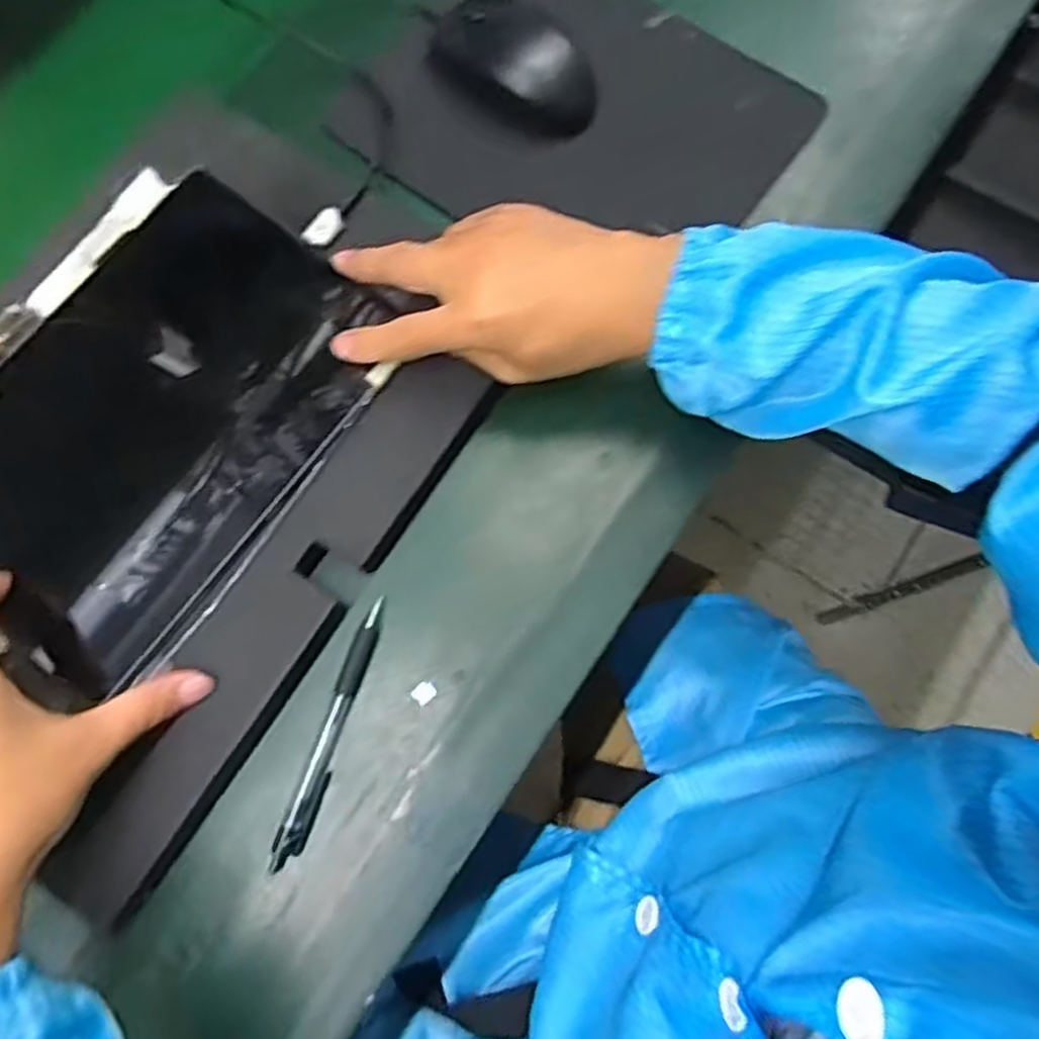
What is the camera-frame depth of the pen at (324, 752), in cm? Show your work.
Opposite edges: (383, 597), (276, 872)
True size across the line of sight ≈ 15.3 cm
Apparent size = √((383 − 276)² + (872 − 597)²) = 295 px
Focal length ≈ 780 px
Depth = focal length × true size ÷ apparent size = 780 × 15.3 ÷ 295 = 40.5 cm
